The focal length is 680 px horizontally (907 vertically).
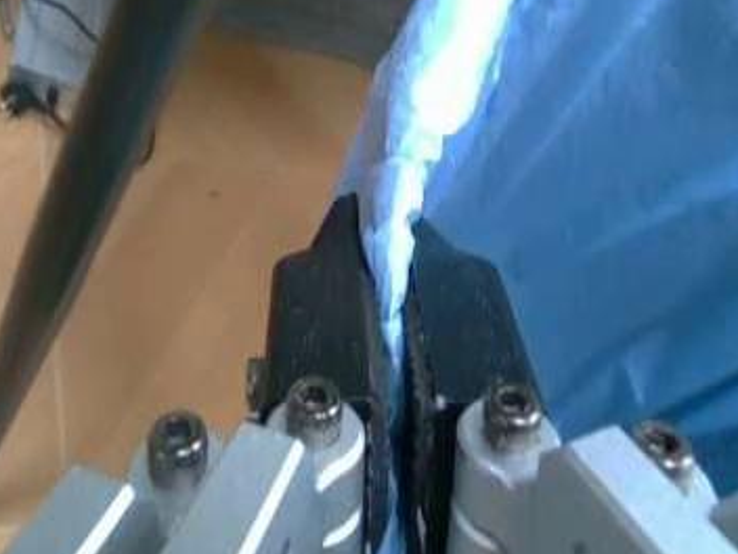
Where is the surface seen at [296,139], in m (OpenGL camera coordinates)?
(-0.129, 0.185, -1.206)

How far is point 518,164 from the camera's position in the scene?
20.0cm

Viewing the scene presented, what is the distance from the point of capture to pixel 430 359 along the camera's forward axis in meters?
0.10

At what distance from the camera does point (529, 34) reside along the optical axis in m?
0.16

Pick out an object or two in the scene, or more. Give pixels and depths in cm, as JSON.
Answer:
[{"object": "black table leg", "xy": [103, 131], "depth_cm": 39.7}]

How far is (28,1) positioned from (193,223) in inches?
13.40

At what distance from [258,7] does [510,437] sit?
116.9 cm

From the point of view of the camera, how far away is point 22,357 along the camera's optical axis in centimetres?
52.4

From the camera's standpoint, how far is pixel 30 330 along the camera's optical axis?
502 millimetres

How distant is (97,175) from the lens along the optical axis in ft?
1.37

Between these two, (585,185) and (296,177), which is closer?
(585,185)

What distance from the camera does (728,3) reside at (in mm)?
178

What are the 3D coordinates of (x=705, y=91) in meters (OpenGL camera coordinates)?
(0.094, 0.039, -0.195)

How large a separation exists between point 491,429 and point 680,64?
0.14 meters

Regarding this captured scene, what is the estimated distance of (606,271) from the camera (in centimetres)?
22.9

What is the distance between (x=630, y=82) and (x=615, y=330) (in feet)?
0.24

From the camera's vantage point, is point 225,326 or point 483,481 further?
point 225,326

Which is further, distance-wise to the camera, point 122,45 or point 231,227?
point 231,227
